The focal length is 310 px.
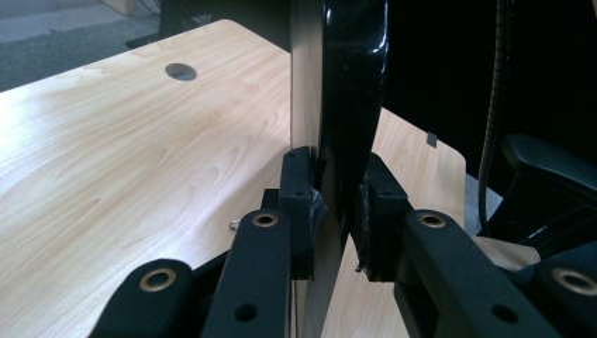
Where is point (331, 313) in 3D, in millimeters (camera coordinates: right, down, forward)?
(35, 148, 310)

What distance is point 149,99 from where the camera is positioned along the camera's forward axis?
16.83 inches

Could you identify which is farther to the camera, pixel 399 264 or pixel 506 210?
pixel 506 210

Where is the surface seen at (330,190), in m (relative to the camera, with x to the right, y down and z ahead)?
(0.009, 0.006, 0.086)

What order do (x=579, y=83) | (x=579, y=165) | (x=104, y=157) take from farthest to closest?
(x=579, y=83), (x=579, y=165), (x=104, y=157)

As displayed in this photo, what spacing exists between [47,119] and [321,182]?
40.0 centimetres

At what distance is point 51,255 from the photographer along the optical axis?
260 millimetres

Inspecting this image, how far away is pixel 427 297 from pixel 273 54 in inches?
24.84

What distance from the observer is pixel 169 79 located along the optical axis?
0.472m

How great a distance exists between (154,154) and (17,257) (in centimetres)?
15.9

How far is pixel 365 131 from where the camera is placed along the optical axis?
7.7 centimetres

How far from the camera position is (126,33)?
1613 mm

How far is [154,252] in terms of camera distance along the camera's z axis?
0.954 feet

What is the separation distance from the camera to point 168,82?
1.530 feet

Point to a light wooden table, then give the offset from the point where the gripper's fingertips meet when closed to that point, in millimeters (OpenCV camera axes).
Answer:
(120,155), offset (-215, -22, 238)

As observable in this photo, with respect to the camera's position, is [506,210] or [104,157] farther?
[506,210]

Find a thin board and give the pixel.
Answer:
[331, 92]

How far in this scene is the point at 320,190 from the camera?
89 millimetres

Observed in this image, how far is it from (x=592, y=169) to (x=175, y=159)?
0.608 metres
